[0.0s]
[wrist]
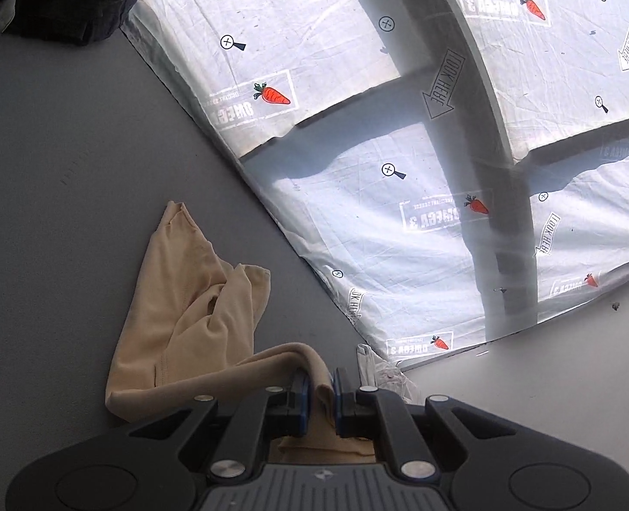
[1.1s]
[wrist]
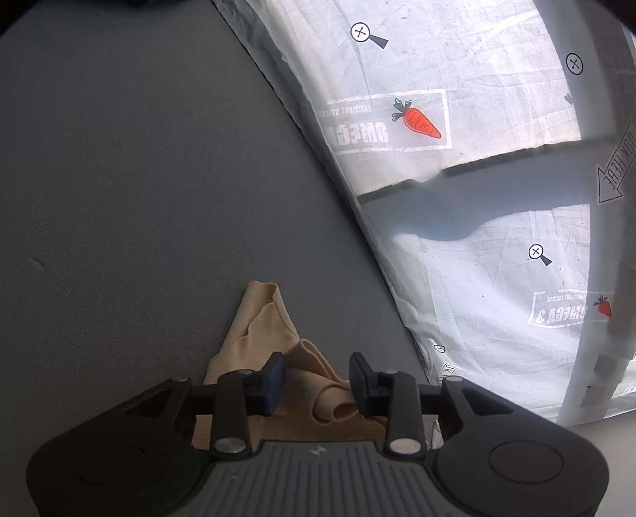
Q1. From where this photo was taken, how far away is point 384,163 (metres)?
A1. ~0.373 m

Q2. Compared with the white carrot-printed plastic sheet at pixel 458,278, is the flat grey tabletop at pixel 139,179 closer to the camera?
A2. Yes

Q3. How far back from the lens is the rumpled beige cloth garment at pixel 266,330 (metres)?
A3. ~0.220 m

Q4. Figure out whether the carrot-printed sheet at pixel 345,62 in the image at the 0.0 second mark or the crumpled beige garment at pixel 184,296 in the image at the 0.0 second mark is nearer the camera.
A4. The crumpled beige garment

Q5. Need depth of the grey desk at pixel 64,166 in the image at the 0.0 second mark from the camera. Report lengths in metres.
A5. ~0.259 m

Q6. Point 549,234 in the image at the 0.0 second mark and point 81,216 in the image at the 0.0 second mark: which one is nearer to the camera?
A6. Point 81,216 in the image at the 0.0 second mark

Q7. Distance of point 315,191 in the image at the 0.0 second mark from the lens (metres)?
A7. ~0.664 m

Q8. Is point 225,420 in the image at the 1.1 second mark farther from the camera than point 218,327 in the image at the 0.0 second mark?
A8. No

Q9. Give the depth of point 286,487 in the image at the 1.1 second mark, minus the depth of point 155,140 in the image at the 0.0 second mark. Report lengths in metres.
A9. -0.372 m

